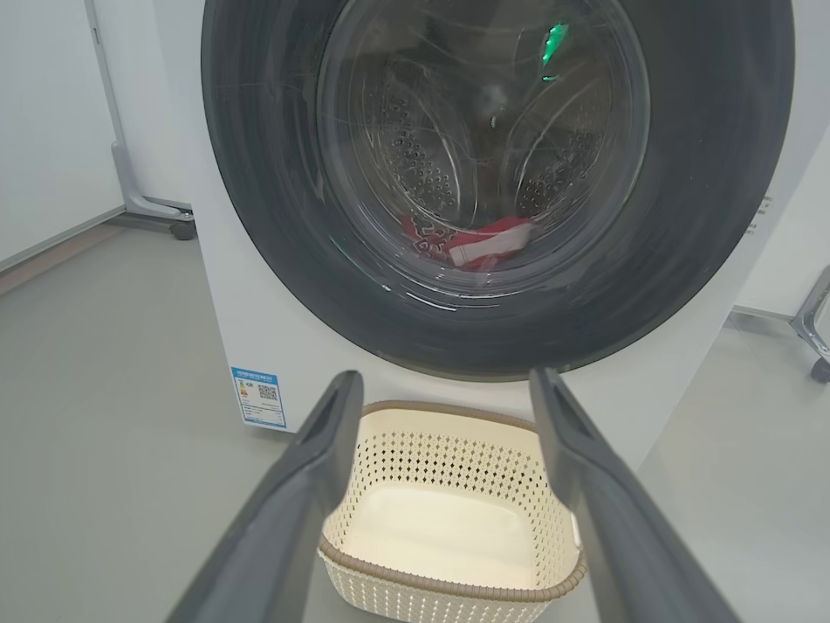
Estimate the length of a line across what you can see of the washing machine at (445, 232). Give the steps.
Physical size ≈ 48.8 cm
Edge pixels: (198, 232), (766, 232)
Size in the image = 766 − 198 = 568 px
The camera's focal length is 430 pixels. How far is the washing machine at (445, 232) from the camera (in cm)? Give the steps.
Distance from the camera = focal length × physical size ÷ size in the image = 430 × 48.8 ÷ 568 = 36.9 cm
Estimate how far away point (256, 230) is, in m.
0.349
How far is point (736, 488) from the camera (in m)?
0.580
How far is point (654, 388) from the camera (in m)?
0.431
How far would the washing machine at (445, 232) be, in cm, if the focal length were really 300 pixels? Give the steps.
Distance from the camera = focal length × physical size ÷ size in the image = 300 × 48.8 ÷ 568 = 25.8 cm
